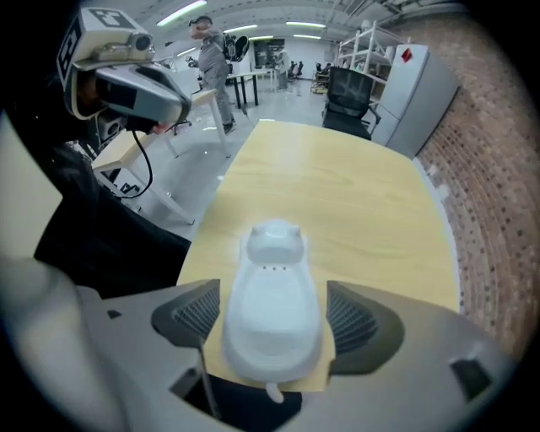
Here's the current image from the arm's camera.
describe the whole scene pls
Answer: A gripper with dark ribbed pads is positioned around a white object with small ears on a pale wood-look table. Another handheld device with black-and-white markers is at the upper left, and a brick wall runs down the right side. Further back there's a black office chair, a pale cabinet with a red diamond on it, white shelving and a few people.
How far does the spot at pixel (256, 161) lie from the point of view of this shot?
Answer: around 25.4 cm
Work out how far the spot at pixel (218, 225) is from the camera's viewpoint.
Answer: around 18.7 cm
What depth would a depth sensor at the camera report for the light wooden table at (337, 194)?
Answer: around 21.5 cm
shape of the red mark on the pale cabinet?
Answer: a diamond
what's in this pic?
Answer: A fisheye wrist view of gripper jaws on either side of a white animal-shaped object on a light wood tabletop, in a large workspace.
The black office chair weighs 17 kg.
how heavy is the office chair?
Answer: The black office chair weighs 17 kg.
